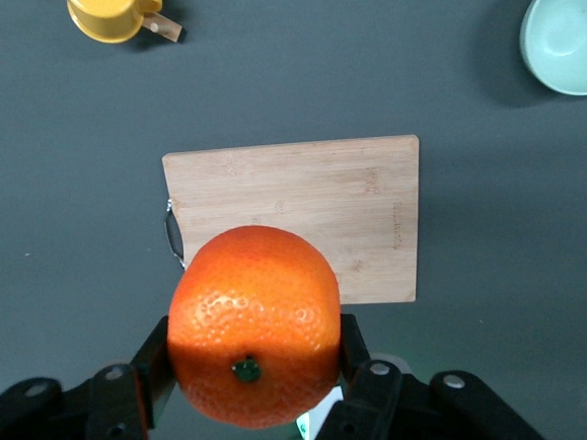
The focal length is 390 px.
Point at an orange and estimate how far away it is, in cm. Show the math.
Pixel: (254, 313)
Edge pixels: (169, 324), (339, 329)
Apparent size = sqrt((339 - 169)^2 + (329 - 324)^2) = 170 px
Real size: about 6.1 cm
Depth = focal length * real size / apparent size = 390 * 6.1 / 170 = 14.0 cm
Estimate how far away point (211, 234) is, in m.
0.55
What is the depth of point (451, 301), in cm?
56.7
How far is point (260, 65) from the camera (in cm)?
47.9
